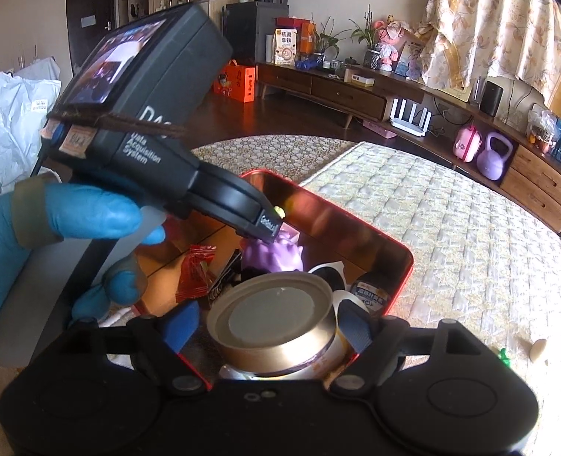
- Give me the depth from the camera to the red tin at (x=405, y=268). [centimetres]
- 21.0 cm
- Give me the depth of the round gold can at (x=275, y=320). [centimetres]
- 11.6 cm
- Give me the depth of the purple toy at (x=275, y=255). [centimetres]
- 20.8 cm
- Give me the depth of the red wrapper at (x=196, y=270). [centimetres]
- 22.7 cm
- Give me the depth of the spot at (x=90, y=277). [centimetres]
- 10.6 cm
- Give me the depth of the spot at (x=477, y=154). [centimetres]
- 128.0 cm
